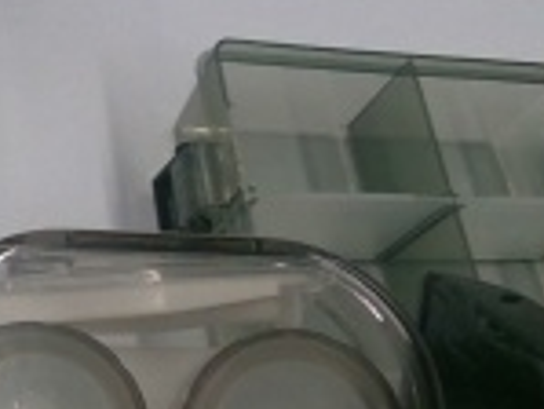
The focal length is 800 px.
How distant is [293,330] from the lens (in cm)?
8.6

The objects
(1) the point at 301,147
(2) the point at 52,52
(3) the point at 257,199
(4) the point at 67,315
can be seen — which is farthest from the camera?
(1) the point at 301,147

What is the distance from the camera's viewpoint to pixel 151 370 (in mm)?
82

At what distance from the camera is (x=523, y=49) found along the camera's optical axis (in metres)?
0.350

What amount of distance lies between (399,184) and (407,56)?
0.125 ft

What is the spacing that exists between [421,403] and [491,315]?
0.012 metres

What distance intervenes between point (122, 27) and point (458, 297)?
203 mm

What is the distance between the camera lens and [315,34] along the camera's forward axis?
306 mm

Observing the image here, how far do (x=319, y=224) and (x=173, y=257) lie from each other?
0.145 m

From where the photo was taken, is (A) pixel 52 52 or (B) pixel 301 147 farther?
(B) pixel 301 147

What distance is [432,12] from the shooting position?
1.110ft

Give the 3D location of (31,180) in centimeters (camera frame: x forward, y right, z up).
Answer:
(22.9, -7.1, 0.7)

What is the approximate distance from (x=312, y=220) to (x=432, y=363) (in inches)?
5.24

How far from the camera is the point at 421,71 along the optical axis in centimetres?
25.9

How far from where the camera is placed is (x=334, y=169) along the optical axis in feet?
0.910

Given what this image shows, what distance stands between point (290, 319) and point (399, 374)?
0.042 feet

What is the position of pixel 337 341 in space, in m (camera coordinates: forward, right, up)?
(0.087, 0.007, -0.015)

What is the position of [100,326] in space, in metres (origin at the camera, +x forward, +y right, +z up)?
(0.083, -0.018, -0.013)

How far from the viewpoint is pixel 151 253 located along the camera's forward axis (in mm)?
87

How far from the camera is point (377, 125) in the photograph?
265 mm

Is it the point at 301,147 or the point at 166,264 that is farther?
the point at 301,147

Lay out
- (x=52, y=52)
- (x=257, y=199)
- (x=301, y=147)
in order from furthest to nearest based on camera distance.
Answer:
(x=301, y=147), (x=52, y=52), (x=257, y=199)

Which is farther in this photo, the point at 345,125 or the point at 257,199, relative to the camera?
the point at 345,125
